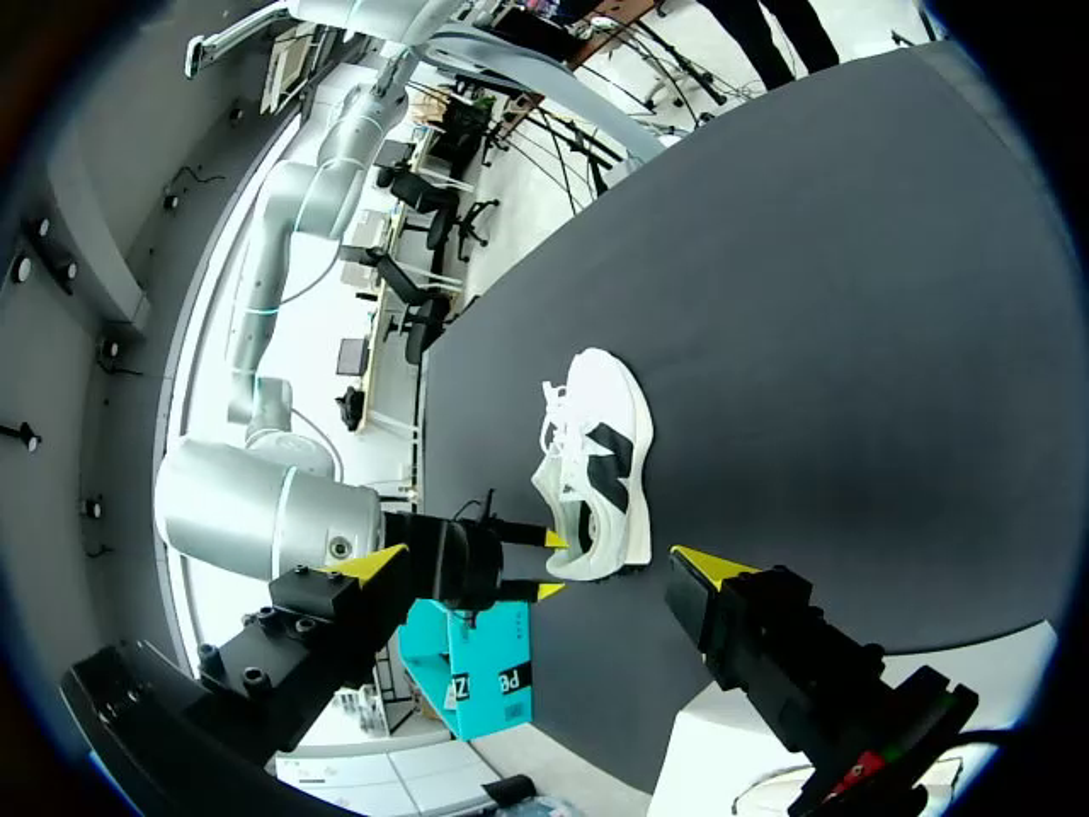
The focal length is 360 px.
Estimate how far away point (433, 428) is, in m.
1.064
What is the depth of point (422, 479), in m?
1.105
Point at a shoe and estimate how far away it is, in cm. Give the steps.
Location: (596, 429)
Endpoints: (542, 464), (642, 465)
Size in pixels = sqrt((642 - 542)**2 + (465 - 464)**2) = 100 px
True size ~ 12.1 cm
Distance = focal length * true size / size in pixels = 360 * 12.1 / 100 = 43.6 cm
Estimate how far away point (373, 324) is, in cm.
284.6
